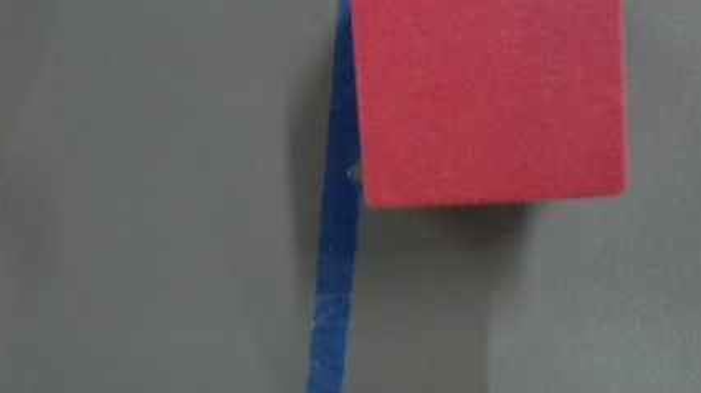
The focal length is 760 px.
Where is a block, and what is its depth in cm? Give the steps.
Position in the image: (490, 47)
Opposite edges: (355, 80), (624, 65)
Size in the image = sqrt((624 - 355)^2 + (80 - 65)^2) = 269 px
Real size: about 5.0 cm
Distance from the camera = focal length * real size / size in the image = 760 * 5.0 / 269 = 14.1 cm
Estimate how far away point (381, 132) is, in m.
0.145
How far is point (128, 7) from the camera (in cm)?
19.4
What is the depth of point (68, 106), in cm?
19.8
